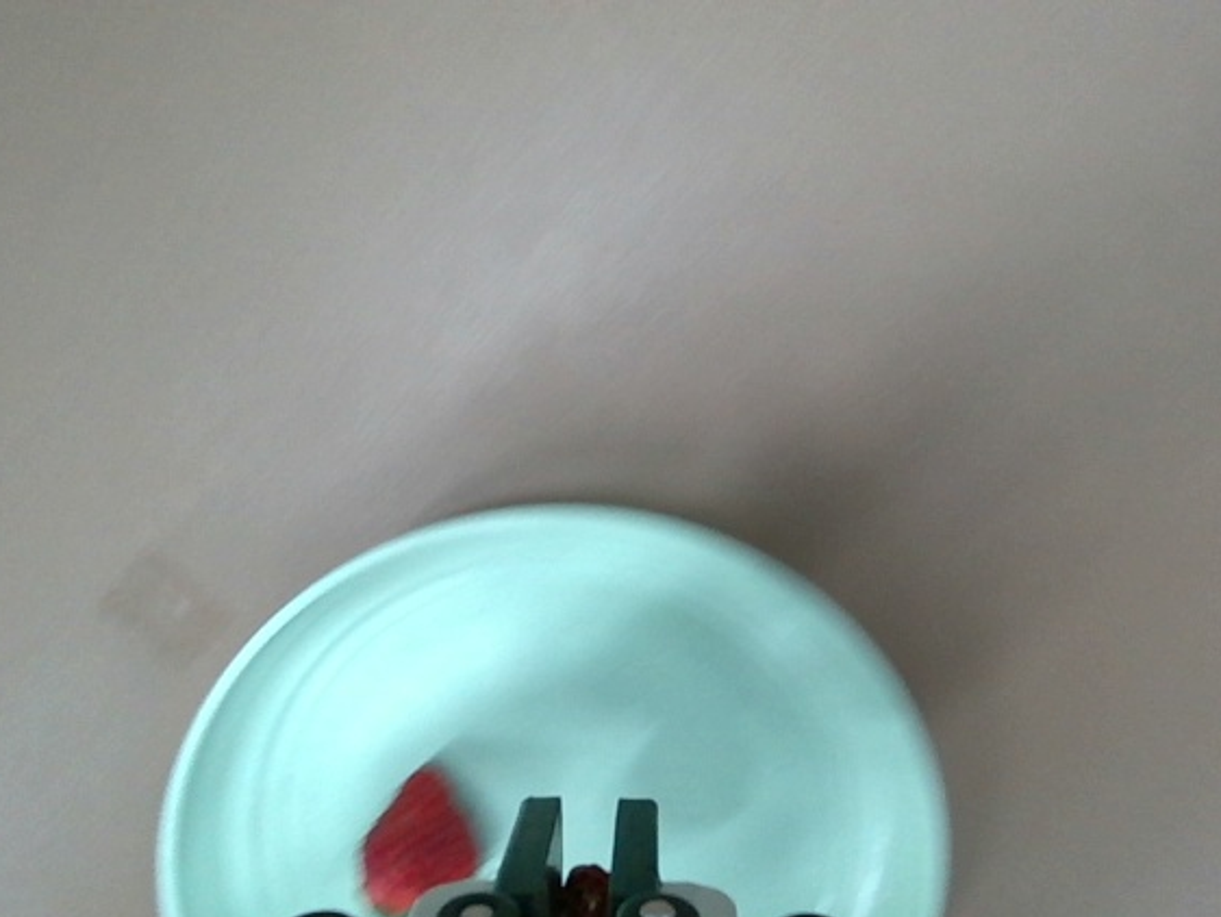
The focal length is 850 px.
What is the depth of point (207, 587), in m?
0.219
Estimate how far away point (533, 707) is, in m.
0.224
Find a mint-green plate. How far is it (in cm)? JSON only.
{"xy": [592, 657], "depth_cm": 22.1}
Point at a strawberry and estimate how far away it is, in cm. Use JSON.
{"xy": [418, 848], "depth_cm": 20.9}
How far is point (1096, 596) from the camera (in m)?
0.230
